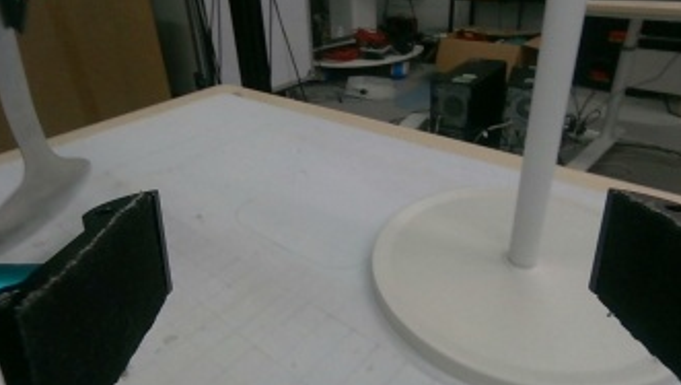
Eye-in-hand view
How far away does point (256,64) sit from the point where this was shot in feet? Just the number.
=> 5
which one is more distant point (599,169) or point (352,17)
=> point (352,17)
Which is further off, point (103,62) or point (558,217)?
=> point (103,62)
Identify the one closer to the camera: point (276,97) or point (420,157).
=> point (420,157)
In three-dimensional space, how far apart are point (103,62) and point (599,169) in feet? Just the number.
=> 7
